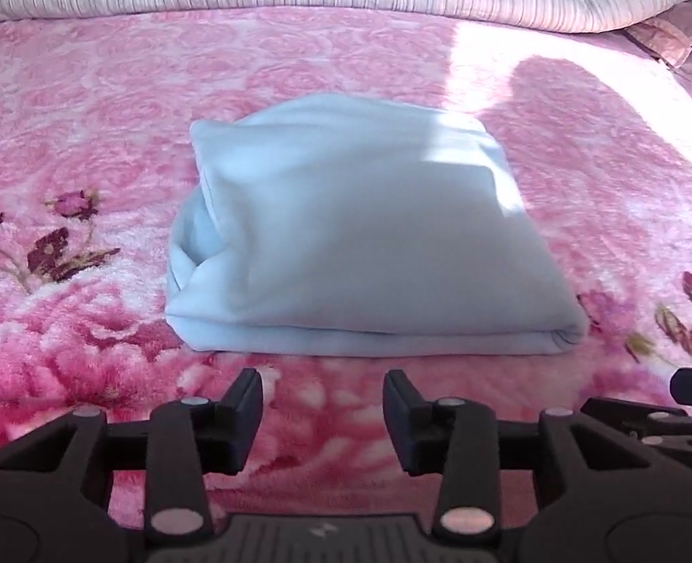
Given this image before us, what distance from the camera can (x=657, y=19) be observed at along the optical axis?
2.713 feet

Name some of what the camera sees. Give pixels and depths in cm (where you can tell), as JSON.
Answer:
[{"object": "folded light-blue garment", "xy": [359, 228]}, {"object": "pink floral blanket", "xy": [68, 182], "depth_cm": 35.1}]

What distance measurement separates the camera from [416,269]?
10.57 inches

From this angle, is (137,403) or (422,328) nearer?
(137,403)

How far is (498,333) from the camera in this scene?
0.27 meters

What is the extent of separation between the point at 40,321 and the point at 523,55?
769mm

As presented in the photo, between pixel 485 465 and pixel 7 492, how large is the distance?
0.251ft

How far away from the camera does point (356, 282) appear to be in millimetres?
257

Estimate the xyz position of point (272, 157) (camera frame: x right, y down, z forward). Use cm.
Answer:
(-4.7, -8.0, 31.6)

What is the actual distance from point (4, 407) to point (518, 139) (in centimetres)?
50.2

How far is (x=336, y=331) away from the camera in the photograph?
0.25 m

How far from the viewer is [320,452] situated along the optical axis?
217 millimetres

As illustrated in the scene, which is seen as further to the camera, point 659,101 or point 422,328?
point 659,101

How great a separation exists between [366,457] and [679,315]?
0.26m

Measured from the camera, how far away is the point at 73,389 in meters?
0.22

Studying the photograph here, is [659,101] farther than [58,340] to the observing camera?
Yes

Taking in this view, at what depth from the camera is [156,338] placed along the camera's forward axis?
0.815 ft

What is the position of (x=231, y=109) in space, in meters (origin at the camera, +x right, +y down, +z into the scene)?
(-0.115, -0.172, 0.475)
